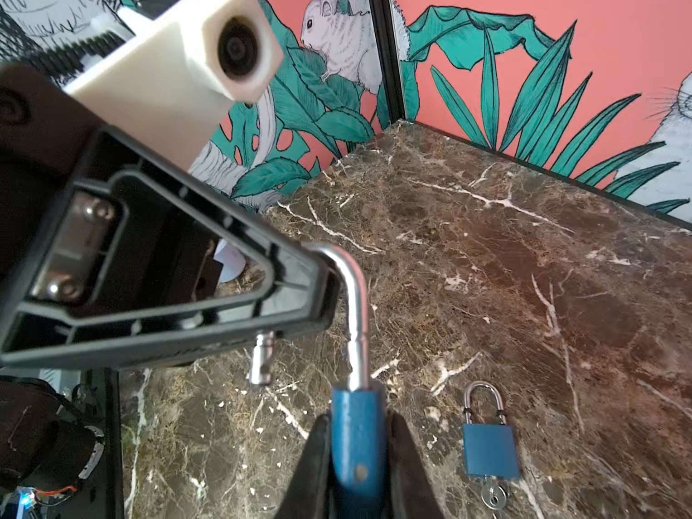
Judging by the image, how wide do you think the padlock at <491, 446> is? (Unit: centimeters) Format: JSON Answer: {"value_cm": 4.4}
